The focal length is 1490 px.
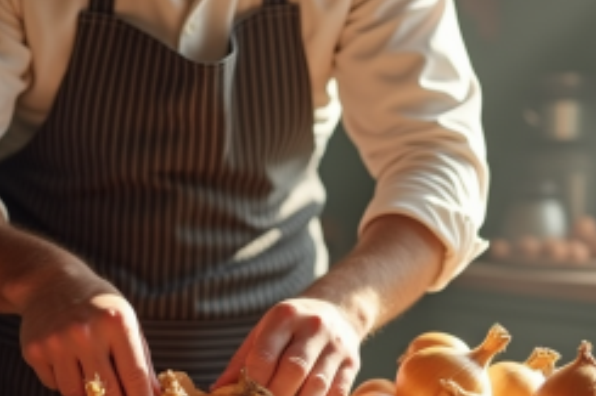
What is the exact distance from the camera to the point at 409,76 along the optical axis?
1.84m

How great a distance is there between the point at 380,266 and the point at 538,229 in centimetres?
151

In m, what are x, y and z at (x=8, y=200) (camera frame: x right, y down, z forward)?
(-0.38, 0.00, 1.97)

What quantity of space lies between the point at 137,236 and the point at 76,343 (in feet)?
1.84

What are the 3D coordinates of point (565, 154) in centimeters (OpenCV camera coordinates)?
(57, -9, 315)

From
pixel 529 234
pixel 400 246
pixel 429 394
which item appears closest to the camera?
pixel 429 394

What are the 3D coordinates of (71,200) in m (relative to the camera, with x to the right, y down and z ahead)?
(-0.28, 0.00, 1.86)

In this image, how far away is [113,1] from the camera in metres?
1.83

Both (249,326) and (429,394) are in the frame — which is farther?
(249,326)

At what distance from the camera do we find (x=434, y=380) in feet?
4.20

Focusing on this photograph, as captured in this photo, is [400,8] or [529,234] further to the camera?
[529,234]

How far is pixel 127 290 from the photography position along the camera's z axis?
6.06 ft

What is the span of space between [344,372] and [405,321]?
2.02m

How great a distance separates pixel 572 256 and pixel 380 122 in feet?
3.67

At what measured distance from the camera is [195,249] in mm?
1848

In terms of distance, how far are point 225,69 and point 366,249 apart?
0.33 metres

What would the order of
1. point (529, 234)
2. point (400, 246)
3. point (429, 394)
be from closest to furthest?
point (429, 394) < point (400, 246) < point (529, 234)

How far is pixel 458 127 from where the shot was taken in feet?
5.89

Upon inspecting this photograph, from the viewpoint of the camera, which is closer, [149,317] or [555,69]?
[149,317]

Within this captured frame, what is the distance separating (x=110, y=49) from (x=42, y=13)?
93 millimetres

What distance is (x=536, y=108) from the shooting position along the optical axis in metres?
3.18

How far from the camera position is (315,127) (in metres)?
1.97

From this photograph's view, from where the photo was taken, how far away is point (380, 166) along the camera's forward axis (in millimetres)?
1850
